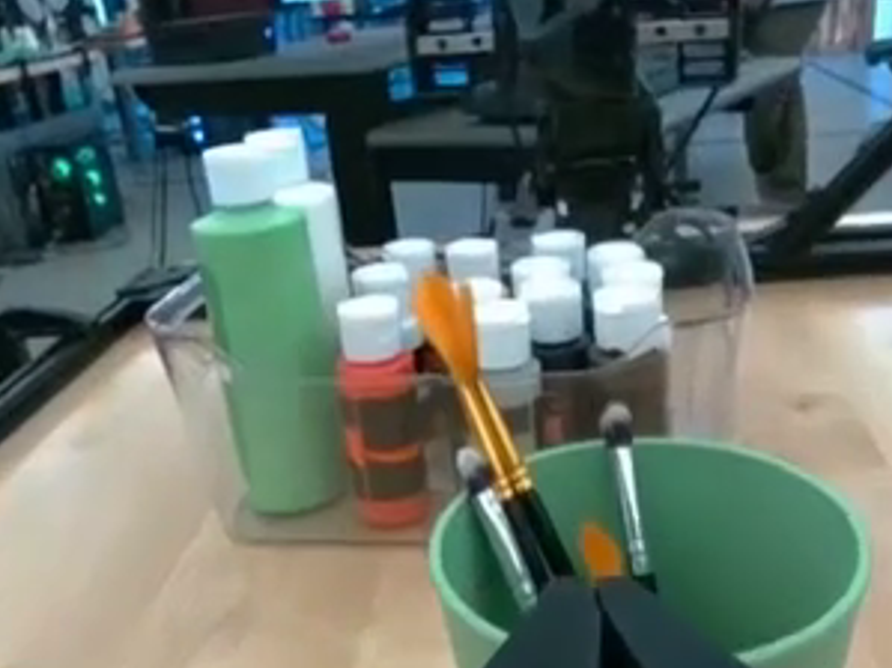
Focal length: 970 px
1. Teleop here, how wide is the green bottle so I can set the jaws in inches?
1.9 in.
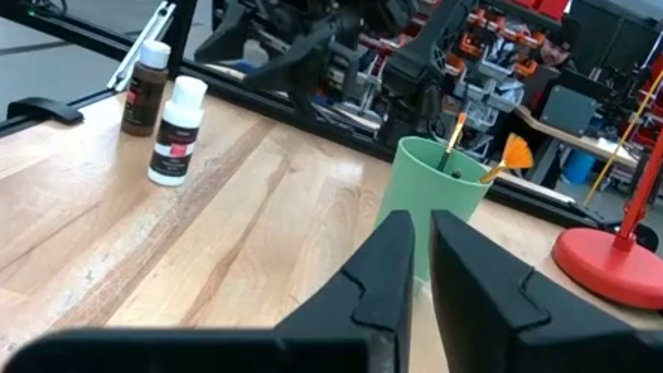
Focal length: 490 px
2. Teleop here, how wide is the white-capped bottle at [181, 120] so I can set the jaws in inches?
1.2 in.
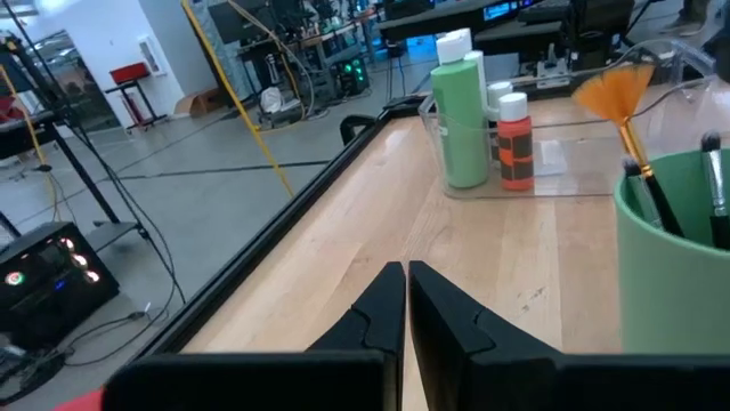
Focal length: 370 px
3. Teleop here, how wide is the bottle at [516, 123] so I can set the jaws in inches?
1.3 in.
